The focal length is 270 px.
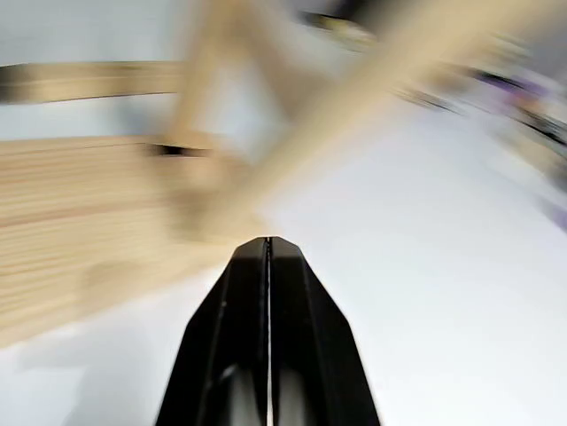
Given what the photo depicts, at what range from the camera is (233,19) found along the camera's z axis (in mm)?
158

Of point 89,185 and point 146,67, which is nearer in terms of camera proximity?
point 89,185

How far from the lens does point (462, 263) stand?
0.307 meters

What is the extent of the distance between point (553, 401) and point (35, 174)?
451 millimetres

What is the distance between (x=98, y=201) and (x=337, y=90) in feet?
0.549

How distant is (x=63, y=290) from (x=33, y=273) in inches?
0.74

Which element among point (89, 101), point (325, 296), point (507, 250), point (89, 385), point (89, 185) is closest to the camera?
point (325, 296)

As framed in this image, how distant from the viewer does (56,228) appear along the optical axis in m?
0.161

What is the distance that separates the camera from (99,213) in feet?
0.579

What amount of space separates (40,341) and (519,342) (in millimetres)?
386

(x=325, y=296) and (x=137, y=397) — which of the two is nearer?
(x=325, y=296)

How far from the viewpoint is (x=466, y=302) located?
0.271 m

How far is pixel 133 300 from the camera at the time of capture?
167 millimetres

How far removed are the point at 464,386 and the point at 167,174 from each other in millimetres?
289

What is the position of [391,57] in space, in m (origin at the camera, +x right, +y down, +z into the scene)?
(0.036, -0.053, 0.084)

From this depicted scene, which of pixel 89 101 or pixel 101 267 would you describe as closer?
pixel 101 267

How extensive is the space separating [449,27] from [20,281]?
211 millimetres

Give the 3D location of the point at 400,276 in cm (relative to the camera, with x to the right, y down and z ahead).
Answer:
(12.2, 4.6, 26.2)

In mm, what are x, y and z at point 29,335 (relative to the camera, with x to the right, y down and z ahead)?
(-128, 55, 138)

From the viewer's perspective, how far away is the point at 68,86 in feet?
0.817

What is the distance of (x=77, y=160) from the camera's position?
0.643ft

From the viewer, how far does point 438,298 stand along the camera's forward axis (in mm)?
261

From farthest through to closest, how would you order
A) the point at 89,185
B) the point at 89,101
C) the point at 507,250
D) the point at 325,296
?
the point at 507,250 → the point at 89,101 → the point at 89,185 → the point at 325,296
